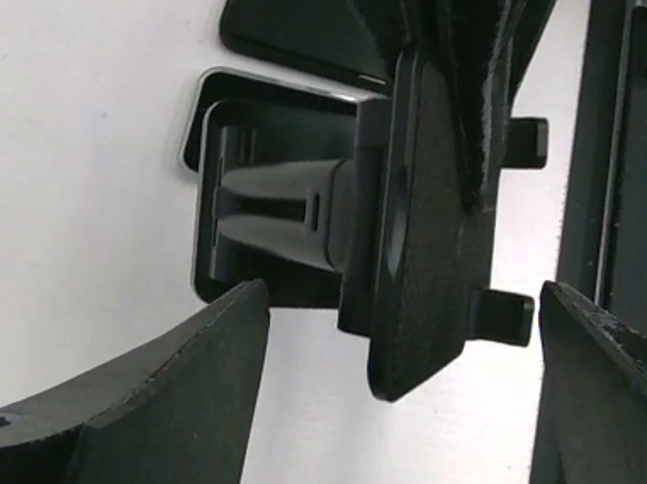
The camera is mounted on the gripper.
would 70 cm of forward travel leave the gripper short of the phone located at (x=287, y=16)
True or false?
false

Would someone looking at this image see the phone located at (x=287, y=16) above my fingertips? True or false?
True.

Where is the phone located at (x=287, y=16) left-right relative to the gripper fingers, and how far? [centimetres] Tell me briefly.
Around 7.9 cm left.

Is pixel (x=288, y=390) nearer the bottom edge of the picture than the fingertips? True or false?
True.

